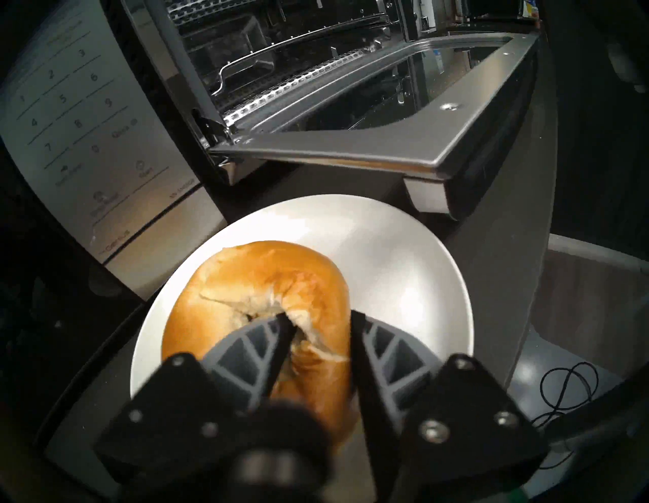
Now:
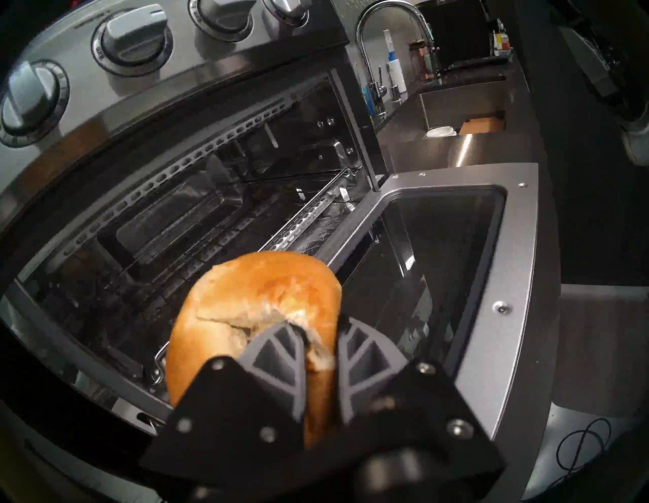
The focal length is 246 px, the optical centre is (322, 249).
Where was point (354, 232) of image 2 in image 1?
[389, 56]
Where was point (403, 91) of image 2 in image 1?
[432, 26]
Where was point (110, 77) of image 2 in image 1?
out of view
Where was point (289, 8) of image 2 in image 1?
out of view
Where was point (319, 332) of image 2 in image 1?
moved
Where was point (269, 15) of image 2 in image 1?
out of view
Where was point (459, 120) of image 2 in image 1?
hidden
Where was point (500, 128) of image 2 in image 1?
hidden
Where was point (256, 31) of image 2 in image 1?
out of view
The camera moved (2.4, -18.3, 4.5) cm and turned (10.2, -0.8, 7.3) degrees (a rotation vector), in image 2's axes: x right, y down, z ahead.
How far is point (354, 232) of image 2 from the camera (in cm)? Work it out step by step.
In image 1: (389, 56)
Lens distortion: too large to triangulate
Estimated depth ~ 27.9 cm
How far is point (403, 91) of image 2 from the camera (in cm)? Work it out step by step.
In image 1: (432, 26)
Lens distortion: too large to triangulate
Estimated depth ~ 112.2 cm
